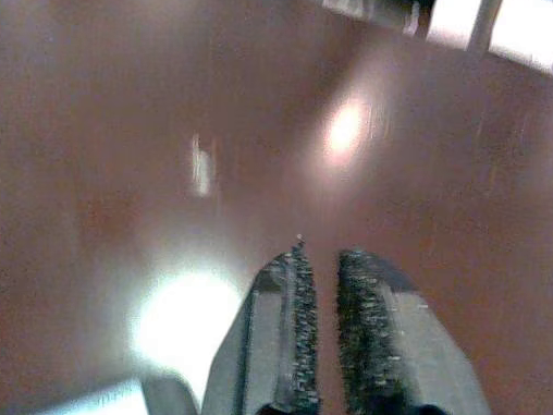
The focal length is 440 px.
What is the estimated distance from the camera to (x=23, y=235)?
0.199 m

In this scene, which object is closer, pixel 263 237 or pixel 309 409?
pixel 309 409

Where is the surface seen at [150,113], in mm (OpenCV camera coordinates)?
(-81, -61, 281)

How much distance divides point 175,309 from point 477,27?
1.049 metres

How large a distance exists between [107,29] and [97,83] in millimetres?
89

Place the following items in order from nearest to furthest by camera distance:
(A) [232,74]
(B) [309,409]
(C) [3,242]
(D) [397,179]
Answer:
(B) [309,409] < (C) [3,242] < (D) [397,179] < (A) [232,74]

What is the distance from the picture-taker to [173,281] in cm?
18.5

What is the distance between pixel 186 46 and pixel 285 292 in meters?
0.316

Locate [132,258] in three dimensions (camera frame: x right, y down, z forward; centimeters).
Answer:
(-6.4, 2.3, 19.4)

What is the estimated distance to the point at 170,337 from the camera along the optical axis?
166 millimetres

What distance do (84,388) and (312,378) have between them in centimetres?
11.2

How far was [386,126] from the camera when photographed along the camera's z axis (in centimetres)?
28.9

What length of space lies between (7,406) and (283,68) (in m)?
0.280

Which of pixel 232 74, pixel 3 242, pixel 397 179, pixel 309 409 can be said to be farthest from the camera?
pixel 232 74

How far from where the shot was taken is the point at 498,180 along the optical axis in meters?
0.255

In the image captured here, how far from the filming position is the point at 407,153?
26.8 centimetres

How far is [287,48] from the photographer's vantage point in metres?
0.366

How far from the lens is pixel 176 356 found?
160 millimetres

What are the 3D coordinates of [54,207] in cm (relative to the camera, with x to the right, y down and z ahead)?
(-10.9, 0.0, 21.4)

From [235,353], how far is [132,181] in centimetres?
17.7

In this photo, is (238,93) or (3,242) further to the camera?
(238,93)

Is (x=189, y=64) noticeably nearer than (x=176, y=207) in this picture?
No

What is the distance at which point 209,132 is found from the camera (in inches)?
10.64
